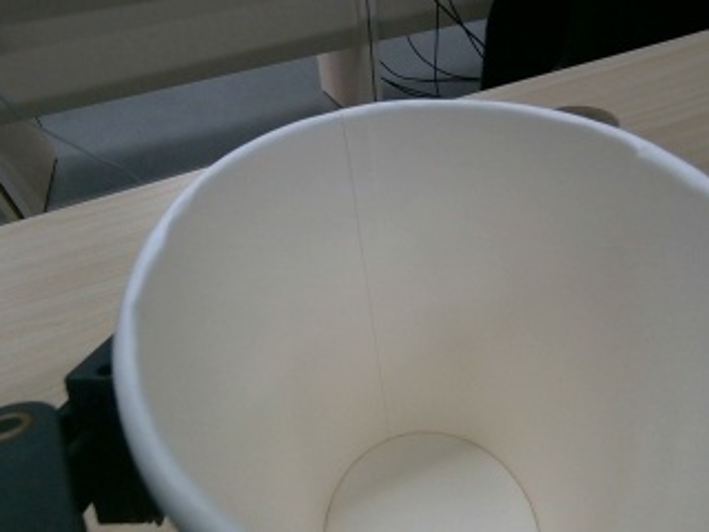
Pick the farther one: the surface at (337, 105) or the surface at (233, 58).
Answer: surface at (337, 105)
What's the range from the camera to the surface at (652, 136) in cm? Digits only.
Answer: 30
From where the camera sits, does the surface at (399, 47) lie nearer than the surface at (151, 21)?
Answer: nope
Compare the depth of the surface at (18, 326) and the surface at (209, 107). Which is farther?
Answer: surface at (209, 107)
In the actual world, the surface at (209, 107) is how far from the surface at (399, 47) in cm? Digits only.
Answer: 80
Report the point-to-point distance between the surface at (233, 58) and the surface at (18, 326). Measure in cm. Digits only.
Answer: 144
